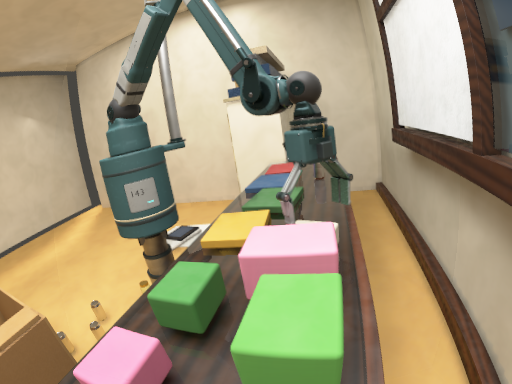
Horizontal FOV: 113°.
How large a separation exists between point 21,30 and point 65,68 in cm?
192.5

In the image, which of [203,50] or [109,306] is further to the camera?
[203,50]

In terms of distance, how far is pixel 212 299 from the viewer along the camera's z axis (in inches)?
17.71

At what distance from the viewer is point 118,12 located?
2.307m

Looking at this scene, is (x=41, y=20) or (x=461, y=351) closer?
(x=461, y=351)

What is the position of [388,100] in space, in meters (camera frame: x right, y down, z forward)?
(1.245, -0.860, 2.117)

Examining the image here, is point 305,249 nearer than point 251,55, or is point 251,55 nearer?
point 305,249

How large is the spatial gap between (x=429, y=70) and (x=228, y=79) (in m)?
2.486

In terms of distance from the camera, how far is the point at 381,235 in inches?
73.73

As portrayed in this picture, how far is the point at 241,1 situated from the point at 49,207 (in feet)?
14.629

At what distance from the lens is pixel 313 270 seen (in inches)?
17.05

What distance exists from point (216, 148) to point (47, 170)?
10.516 ft

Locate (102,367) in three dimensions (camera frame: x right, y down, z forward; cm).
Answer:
(-21.0, 24.0, 25.4)

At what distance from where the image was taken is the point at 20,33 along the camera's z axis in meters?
1.701

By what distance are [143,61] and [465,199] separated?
145.6 cm

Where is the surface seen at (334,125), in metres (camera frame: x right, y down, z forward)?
(0.909, -0.770, 2.845)

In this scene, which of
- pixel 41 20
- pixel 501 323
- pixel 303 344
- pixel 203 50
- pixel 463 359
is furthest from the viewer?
pixel 203 50

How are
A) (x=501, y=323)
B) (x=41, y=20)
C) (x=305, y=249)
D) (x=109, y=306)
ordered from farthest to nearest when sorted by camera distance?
1. (x=41, y=20)
2. (x=109, y=306)
3. (x=501, y=323)
4. (x=305, y=249)

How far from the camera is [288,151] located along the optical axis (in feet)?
1.915

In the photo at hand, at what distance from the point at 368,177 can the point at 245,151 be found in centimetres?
171.0

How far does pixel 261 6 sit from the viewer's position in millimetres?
2589

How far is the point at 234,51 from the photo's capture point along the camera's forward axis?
0.570 meters

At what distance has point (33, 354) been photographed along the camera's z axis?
51.0 cm
